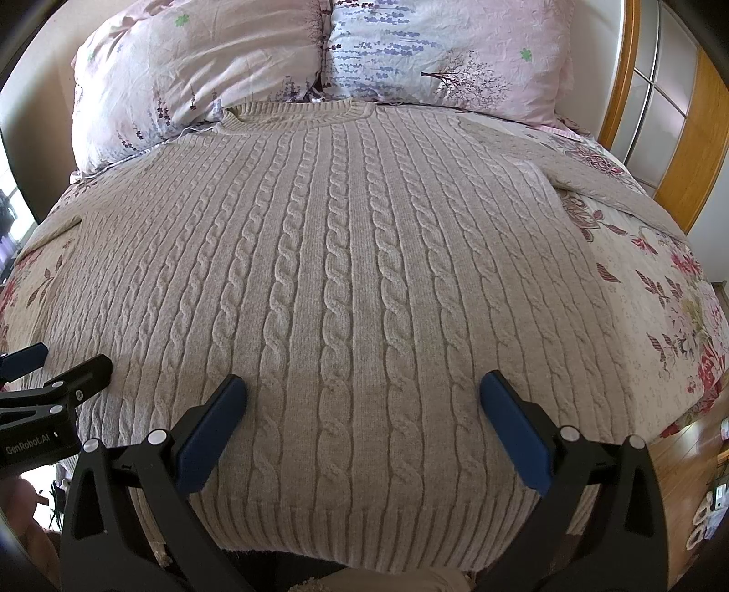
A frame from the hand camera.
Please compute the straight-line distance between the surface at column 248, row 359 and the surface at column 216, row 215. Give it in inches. Best guess: 4.6 inches.
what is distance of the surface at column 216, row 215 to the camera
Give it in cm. About 16.8 centimetres from the camera.
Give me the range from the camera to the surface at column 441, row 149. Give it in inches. Looks like 8.5 inches.
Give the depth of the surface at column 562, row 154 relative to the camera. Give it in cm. Roughly 24.9 centimetres.
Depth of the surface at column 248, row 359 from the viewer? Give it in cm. I'd estimate 10.8 centimetres.
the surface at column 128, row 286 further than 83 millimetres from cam Yep.
